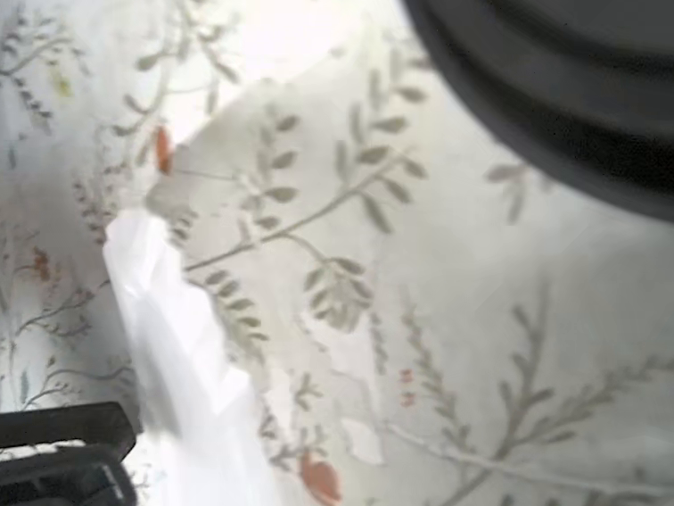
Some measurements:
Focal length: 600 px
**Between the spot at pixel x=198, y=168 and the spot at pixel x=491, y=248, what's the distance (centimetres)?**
approximately 7.8 centimetres

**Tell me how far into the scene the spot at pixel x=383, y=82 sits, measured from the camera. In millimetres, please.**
approximately 104 millimetres

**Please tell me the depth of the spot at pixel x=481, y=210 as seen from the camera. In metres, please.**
approximately 0.095 metres

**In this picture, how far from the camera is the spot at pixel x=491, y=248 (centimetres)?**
approximately 9.5 centimetres

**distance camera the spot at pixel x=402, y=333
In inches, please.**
approximately 4.3 inches

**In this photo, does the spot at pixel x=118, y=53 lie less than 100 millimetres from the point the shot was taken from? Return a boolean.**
false

